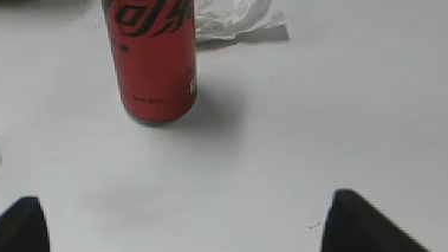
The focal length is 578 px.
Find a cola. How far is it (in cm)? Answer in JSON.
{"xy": [146, 11], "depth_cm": 32.2}
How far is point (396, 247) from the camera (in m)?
0.095
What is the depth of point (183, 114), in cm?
40.7
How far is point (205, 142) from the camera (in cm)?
39.3
